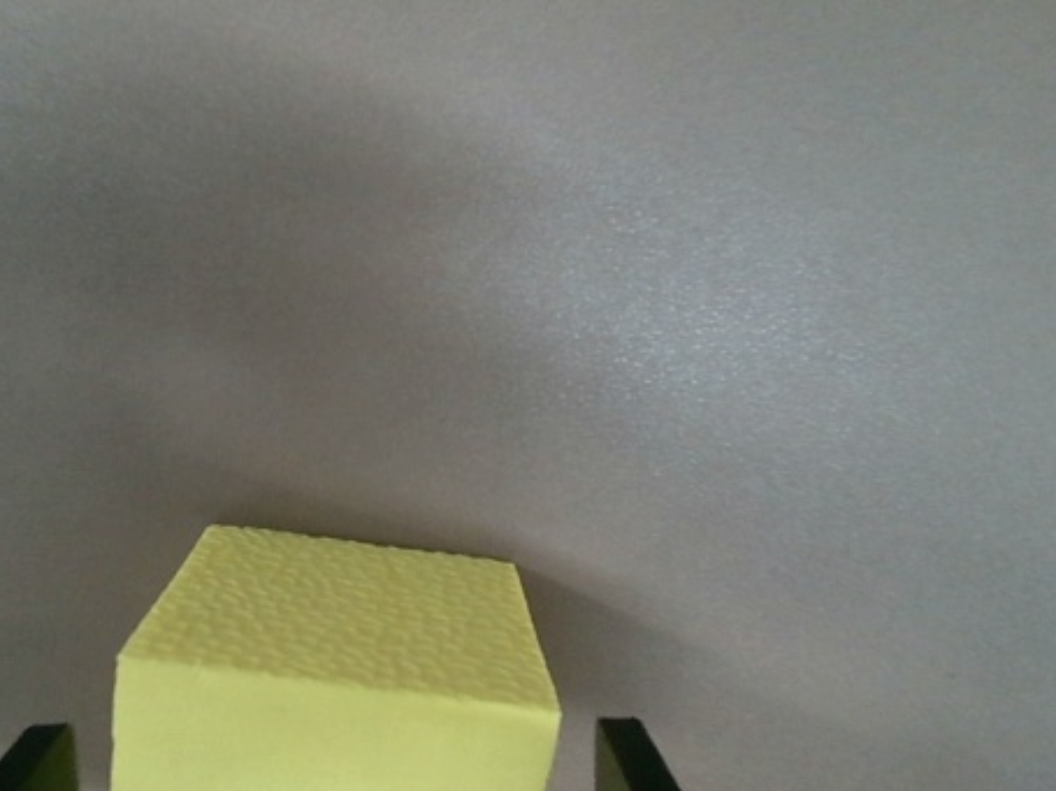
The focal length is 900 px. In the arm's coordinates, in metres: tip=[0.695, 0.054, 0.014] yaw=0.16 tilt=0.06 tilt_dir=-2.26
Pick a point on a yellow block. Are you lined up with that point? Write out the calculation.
Yellow block: pixel (335, 722)
Spot straight below the gripper: (336, 738)
Error right in the image ~ 0.005 m
Error up in the image ~ 0.026 m
Image right, in the arm's axes = (cos(yaw), sin(yaw)) = (cos(0.16), sin(0.16)) = (0.987, 0.159)
Image up, in the arm's axes = (-sin(yaw), cos(yaw)) = (-0.159, 0.987)
Move = error right * image right + error up * image up = 0.005 * (0.987, 0.159) + 0.026 * (-0.159, 0.987) = (0.001, 0.026) m
New position = tip + move = (0.695, 0.054) + (0.001, 0.026) = (0.696, 0.080) m
Distance to move = sqrt(0.001**2 + 0.026**2) = 0.026 m
Lined up (within 0.02 m)? 0.026 >= 0.02, so no
